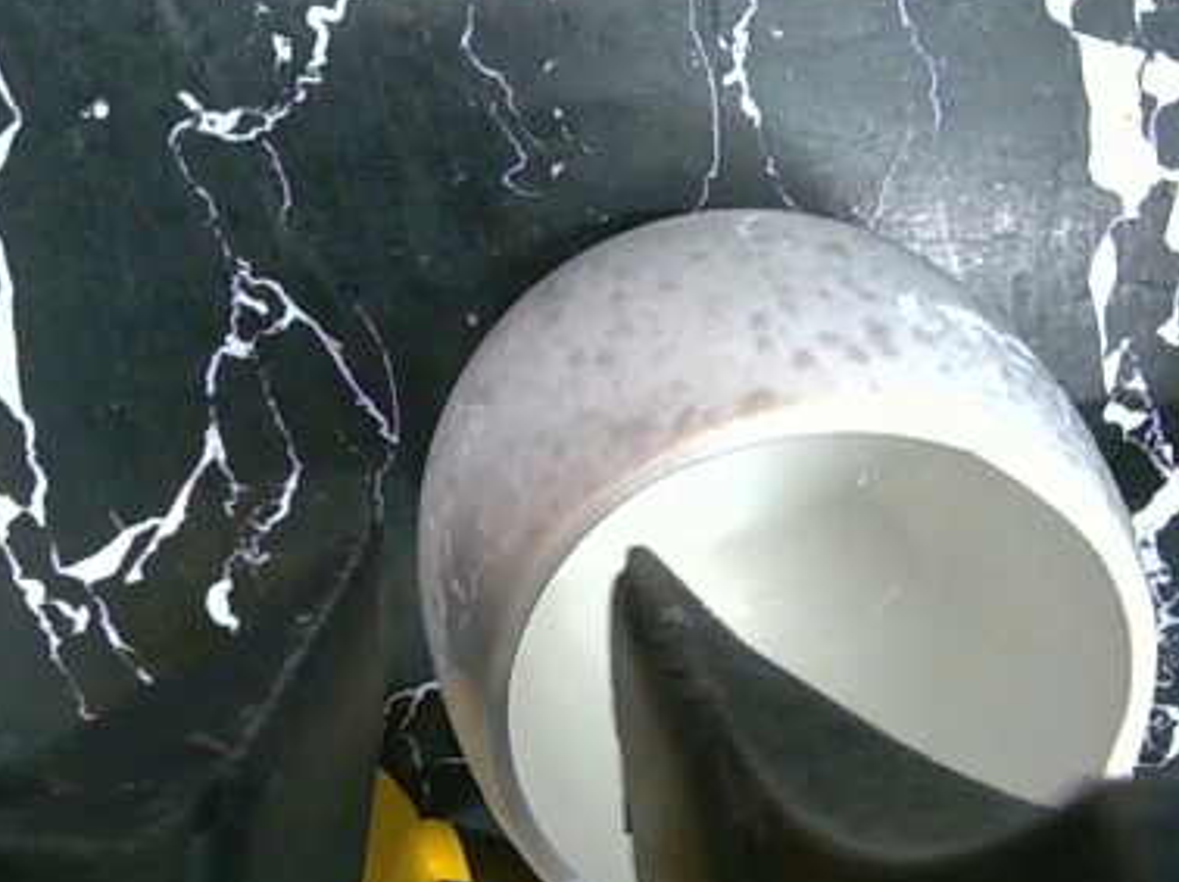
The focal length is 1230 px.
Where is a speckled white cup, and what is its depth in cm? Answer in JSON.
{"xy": [759, 397], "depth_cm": 12.8}
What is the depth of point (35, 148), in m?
0.201
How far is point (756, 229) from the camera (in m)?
0.164
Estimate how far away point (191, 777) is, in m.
0.077
